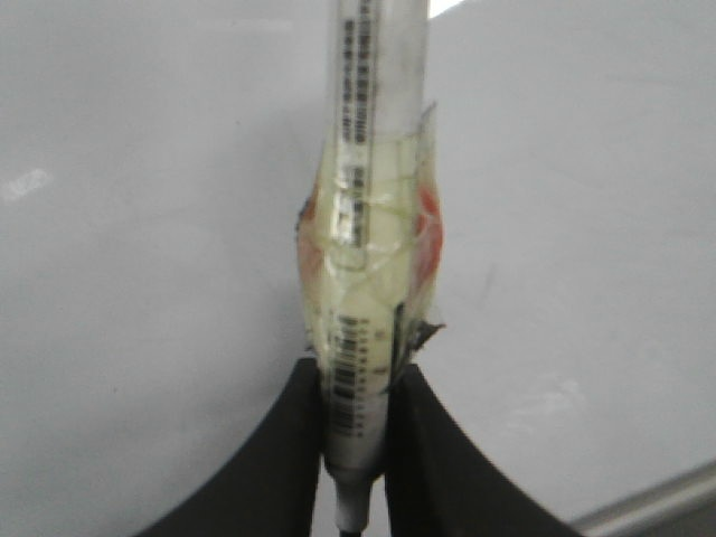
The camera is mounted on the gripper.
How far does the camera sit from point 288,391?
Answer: approx. 98mm
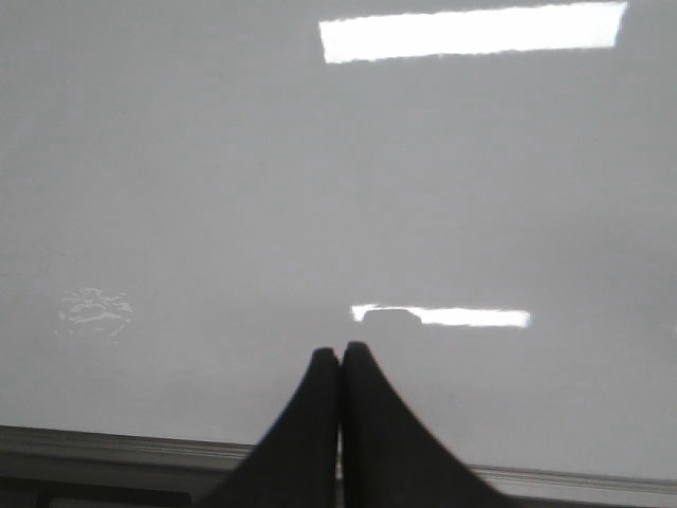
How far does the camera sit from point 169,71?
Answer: approx. 409mm
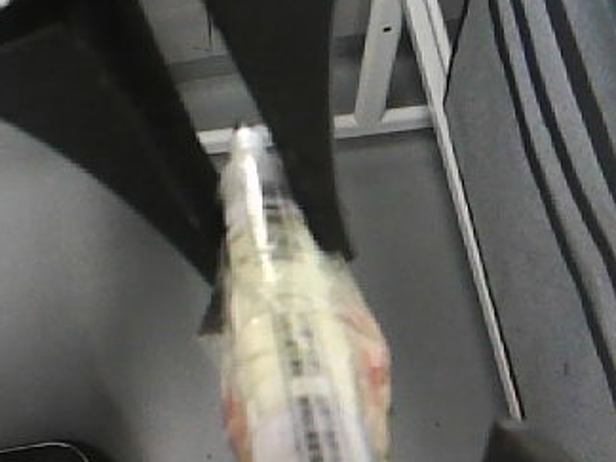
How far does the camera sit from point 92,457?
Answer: approx. 1001mm
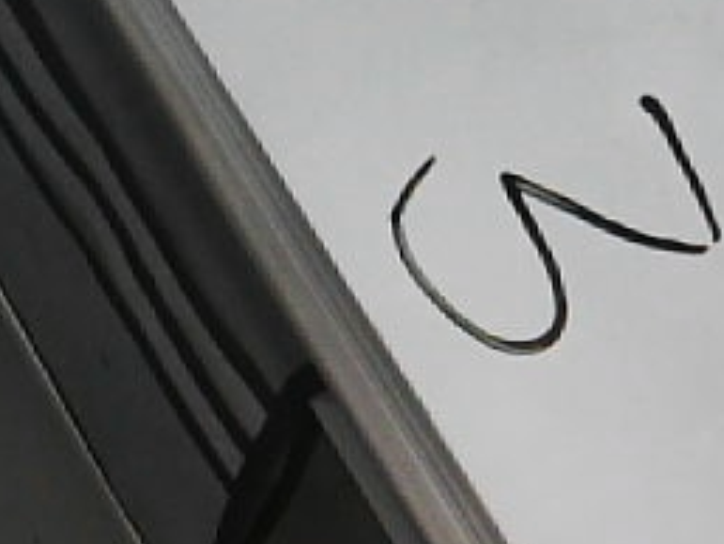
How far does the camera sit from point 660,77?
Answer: approx. 323mm
